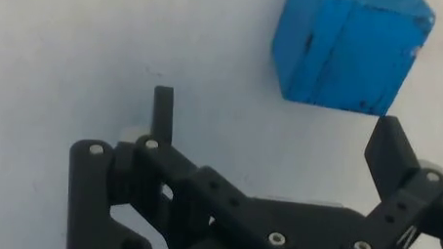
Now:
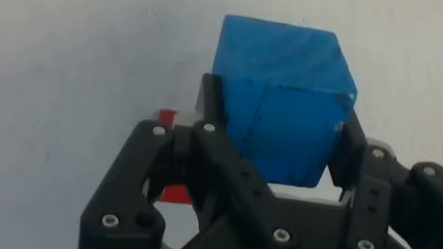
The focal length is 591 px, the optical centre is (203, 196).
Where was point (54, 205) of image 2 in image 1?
out of view
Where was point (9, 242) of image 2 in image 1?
out of view
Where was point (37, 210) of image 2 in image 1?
out of view
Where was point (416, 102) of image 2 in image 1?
out of view
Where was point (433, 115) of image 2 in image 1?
out of view
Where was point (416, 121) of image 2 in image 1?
out of view
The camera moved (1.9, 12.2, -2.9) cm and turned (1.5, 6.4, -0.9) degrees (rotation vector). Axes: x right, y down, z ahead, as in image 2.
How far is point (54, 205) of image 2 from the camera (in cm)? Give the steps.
In image 1: out of view, so can't triangulate
Depth by eye ≈ 49.2 cm
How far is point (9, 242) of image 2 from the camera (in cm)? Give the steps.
In image 1: out of view, so can't triangulate
Depth by eye ≈ 51.6 cm
